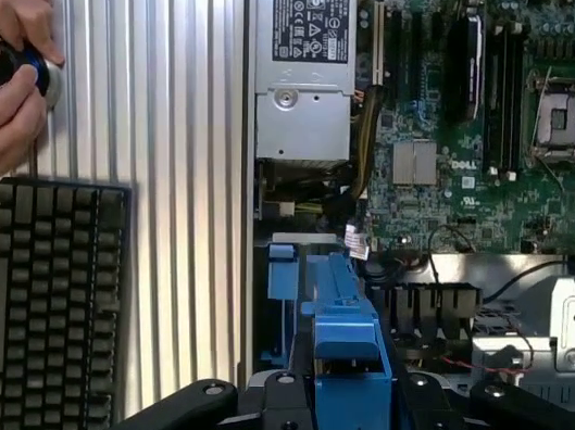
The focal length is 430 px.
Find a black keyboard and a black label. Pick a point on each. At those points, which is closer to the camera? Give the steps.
Black keyboard: at (58, 265), depth: about 41.2 cm
Black label: at (312, 10), depth: about 28.1 cm
Compare the depths: 28.1 < 41.2
Answer: black label
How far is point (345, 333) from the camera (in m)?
0.122
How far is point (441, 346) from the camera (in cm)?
36.4
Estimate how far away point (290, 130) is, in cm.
28.7
